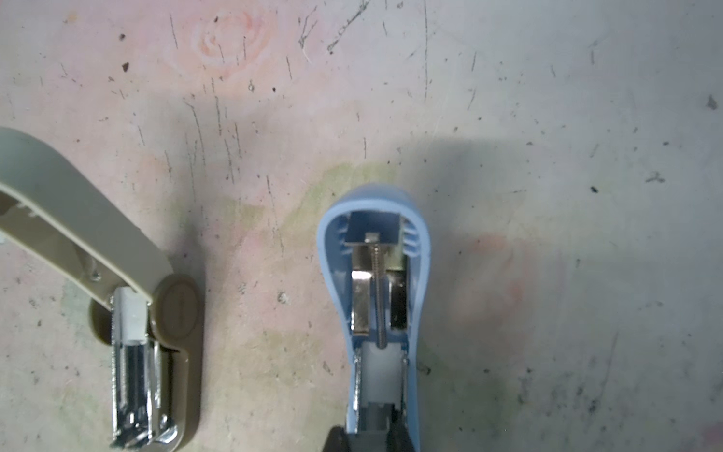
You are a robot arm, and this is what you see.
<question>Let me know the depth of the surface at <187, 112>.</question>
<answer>around 0.153 meters</answer>
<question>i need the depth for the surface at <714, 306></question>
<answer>around 0.107 meters</answer>
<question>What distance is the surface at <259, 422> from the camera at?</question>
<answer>around 0.123 meters</answer>
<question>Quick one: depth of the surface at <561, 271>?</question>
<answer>around 0.116 meters</answer>
